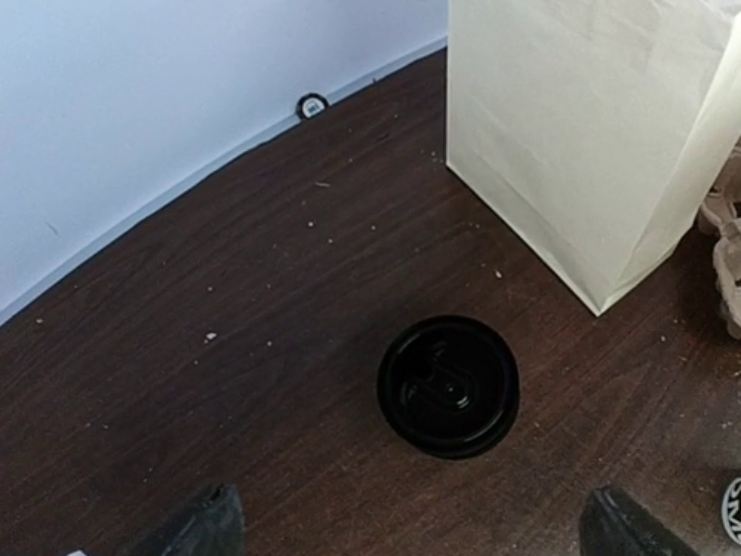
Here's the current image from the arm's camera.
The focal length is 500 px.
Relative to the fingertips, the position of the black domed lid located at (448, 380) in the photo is higher.
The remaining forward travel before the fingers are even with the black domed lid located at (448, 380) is 0.20 meters.
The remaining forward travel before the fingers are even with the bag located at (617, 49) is 0.19 meters.
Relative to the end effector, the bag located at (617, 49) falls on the right.
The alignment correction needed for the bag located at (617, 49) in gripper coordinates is 0.10 meters right and 0.09 meters up.
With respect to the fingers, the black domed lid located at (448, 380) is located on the right.
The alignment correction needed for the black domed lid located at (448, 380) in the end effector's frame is 0.02 meters right and 0.12 meters down.
